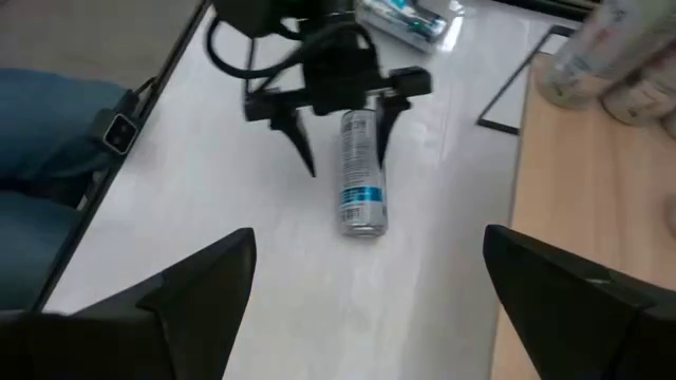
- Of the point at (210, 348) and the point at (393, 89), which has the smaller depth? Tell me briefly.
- The closer one is the point at (210, 348).
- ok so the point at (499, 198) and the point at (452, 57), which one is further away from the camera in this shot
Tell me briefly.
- The point at (452, 57) is the farther one.
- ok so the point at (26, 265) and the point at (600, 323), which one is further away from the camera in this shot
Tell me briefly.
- The farther one is the point at (26, 265).
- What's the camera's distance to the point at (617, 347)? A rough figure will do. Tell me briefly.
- Estimated at 6 cm.
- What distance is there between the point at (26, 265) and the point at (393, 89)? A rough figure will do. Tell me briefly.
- My estimate is 61 cm.
